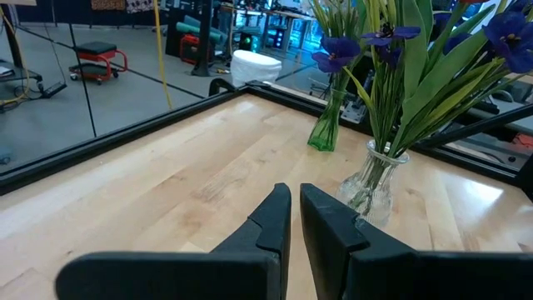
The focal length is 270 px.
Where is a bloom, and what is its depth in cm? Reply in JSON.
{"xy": [343, 49], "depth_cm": 19.2}
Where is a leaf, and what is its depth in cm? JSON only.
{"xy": [415, 57], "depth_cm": 21.1}
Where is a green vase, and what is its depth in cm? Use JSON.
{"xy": [321, 133], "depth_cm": 53.6}
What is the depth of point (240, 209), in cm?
37.0
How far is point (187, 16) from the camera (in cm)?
422.6
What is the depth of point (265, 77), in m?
2.501
